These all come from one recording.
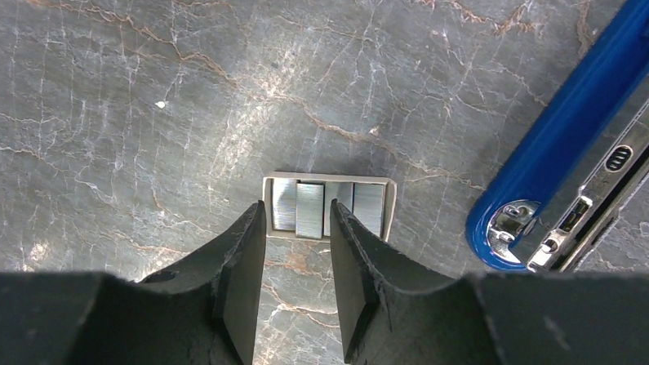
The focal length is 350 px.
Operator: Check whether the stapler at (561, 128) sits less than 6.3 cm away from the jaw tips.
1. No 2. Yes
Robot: 1
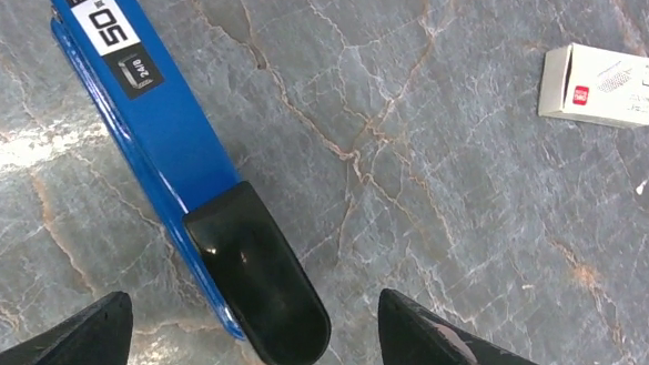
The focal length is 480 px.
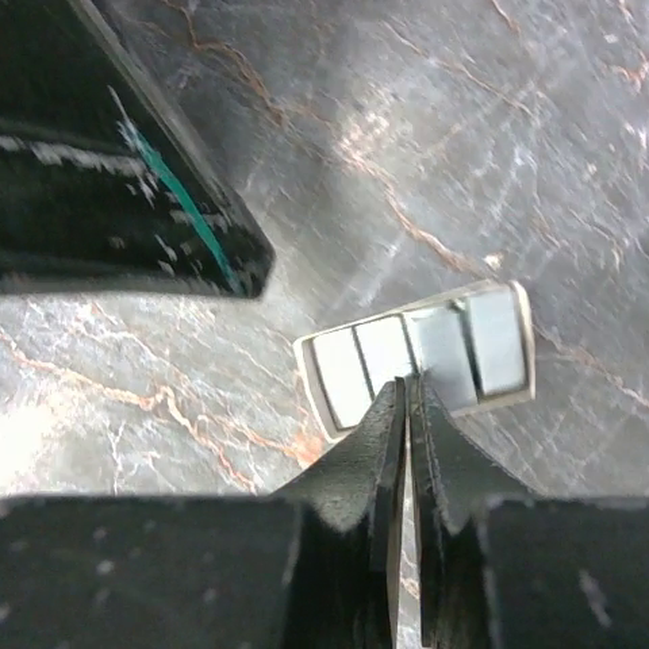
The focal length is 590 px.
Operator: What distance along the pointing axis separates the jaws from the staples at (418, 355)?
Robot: 1.0 cm
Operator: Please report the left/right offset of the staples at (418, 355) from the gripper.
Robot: Right by 0.3 cm
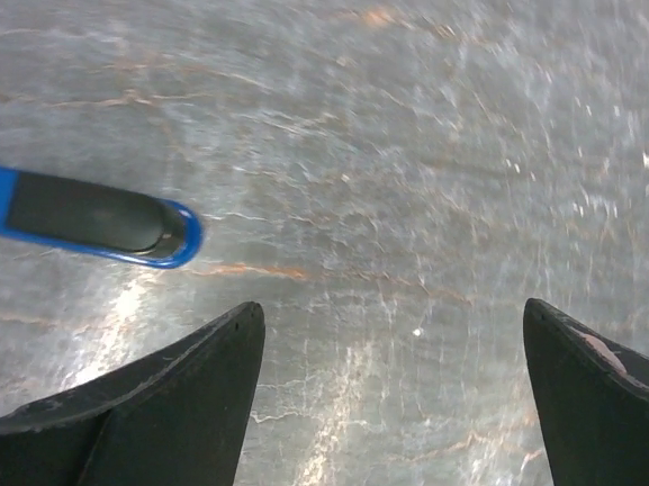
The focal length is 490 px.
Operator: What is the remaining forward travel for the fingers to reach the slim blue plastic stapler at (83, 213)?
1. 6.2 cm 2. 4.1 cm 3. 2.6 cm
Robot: 1
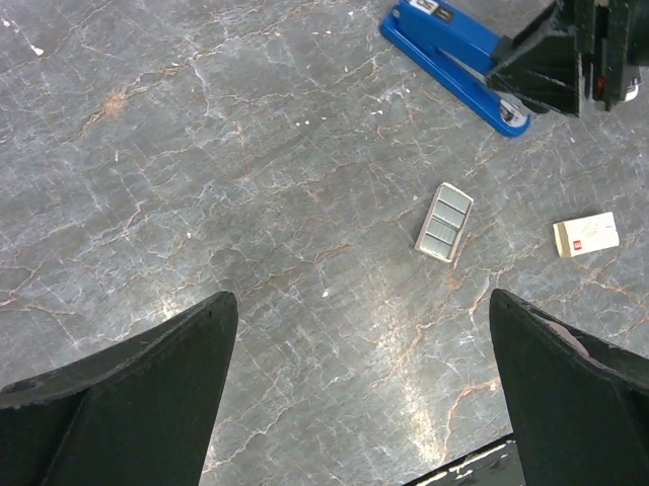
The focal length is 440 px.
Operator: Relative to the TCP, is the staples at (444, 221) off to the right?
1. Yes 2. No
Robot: 1
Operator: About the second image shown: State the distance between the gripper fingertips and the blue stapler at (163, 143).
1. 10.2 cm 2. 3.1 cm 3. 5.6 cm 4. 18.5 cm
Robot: 3
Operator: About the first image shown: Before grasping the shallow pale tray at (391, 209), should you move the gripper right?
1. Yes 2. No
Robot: 1
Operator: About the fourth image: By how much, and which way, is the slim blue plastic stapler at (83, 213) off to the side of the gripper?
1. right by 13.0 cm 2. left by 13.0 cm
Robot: 2
